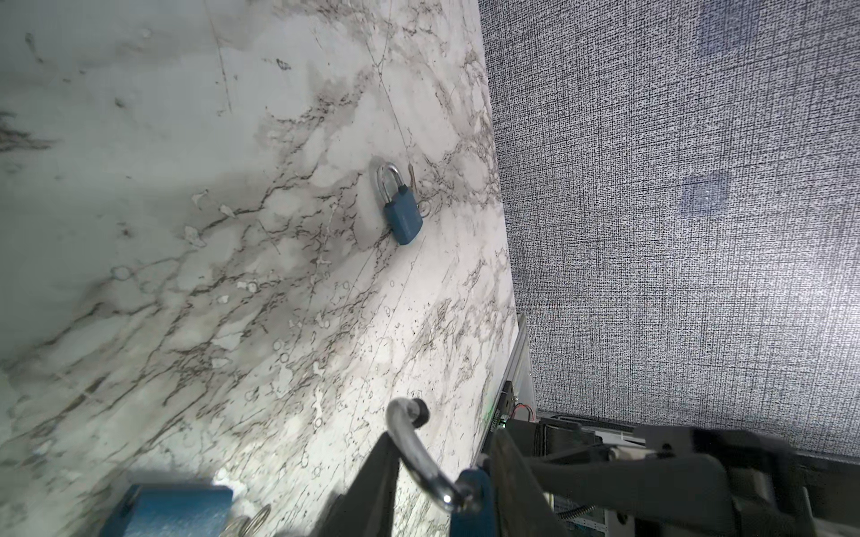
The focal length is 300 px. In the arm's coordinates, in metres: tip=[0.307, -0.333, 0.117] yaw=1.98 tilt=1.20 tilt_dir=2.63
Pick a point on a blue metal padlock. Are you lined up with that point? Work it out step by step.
Blue metal padlock: at (401, 207)
Going straight down, the gripper lands at: (231, 406)
Offset right in the picture ≈ 0.113 m
Offset up in the picture ≈ 0.123 m
Picture right, in the arm's axes = (cos(yaw), sin(yaw)) = (cos(1.98), sin(1.98)) = (-0.398, 0.917)
Picture up, in the arm's axes = (-sin(yaw), cos(yaw)) = (-0.917, -0.398)
Move = offset right × picture right + offset up × picture up = 0.113 × (-0.398, 0.917) + 0.123 × (-0.917, -0.398) = (-0.158, 0.055) m
Goal = tip + move = (0.307, -0.333) + (-0.158, 0.055) = (0.149, -0.278) m
Length of the move = √((-0.158)² + 0.055²) = 0.167 m
Lined up (within 0.02 m)? 0.167 ≥ 0.02, so no
